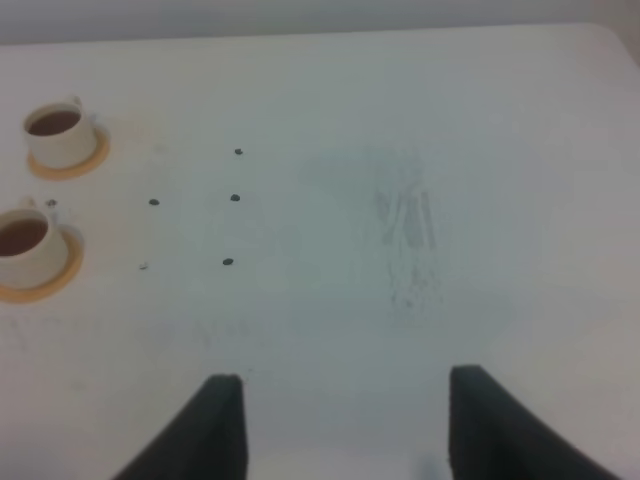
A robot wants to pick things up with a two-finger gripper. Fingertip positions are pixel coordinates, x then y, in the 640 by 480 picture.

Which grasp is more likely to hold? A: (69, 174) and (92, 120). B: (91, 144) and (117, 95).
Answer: A

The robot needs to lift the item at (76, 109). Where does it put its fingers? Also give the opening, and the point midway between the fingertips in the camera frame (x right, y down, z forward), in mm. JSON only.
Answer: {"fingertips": [[19, 160], [107, 131]], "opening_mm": 76, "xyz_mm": [-222, -86, 532]}

